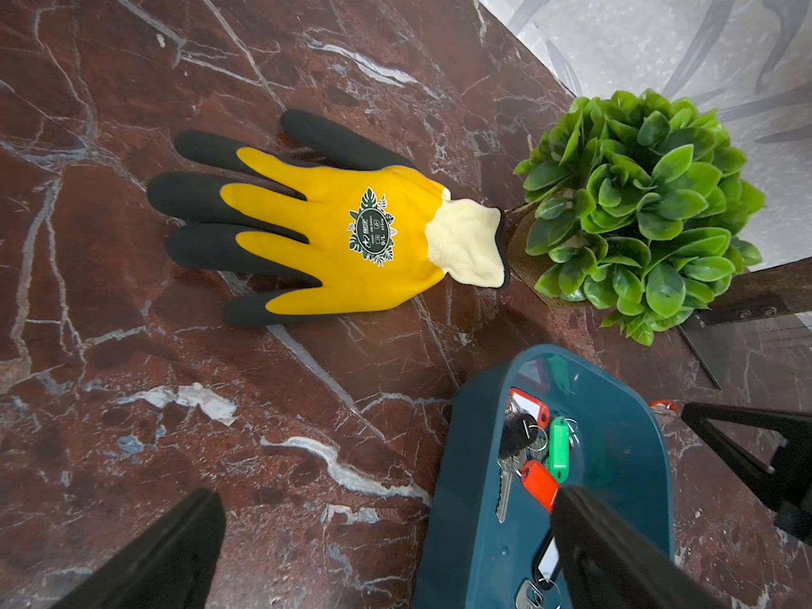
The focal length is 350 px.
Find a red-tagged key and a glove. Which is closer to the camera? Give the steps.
Red-tagged key: pixel (541, 485), depth ≈ 27.0 cm
Glove: pixel (369, 231), depth ≈ 23.1 cm
Compare the depths: 23.1 < 27.0
Closer: glove
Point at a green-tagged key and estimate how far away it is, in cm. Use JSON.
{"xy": [559, 431], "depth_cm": 28.6}
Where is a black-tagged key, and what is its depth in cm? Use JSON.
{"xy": [521, 429], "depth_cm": 27.2}
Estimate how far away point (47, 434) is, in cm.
15.7
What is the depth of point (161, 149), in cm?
20.6
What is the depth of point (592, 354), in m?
0.345
